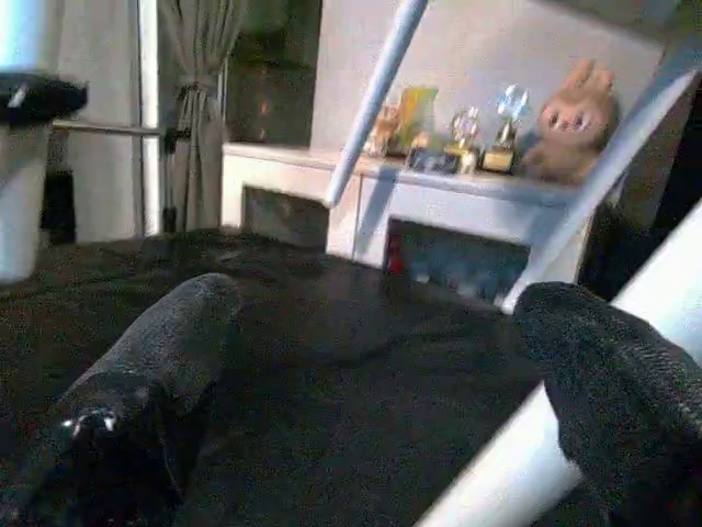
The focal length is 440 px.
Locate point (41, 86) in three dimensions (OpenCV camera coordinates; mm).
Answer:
(-192, -111, 265)

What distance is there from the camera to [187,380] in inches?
2.83

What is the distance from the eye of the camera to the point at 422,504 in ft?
0.920

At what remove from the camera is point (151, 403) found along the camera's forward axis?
0.205 ft

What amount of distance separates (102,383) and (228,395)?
335 mm

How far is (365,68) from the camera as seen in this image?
3.207ft

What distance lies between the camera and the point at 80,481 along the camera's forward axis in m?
0.055

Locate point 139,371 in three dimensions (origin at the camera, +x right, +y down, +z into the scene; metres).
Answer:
(-0.033, 0.016, 0.066)

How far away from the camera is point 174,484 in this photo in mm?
68

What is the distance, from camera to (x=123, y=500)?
0.200ft

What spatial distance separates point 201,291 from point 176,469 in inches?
1.37

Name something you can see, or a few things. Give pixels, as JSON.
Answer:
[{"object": "leg", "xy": [517, 477]}]

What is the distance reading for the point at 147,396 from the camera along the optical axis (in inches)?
2.44
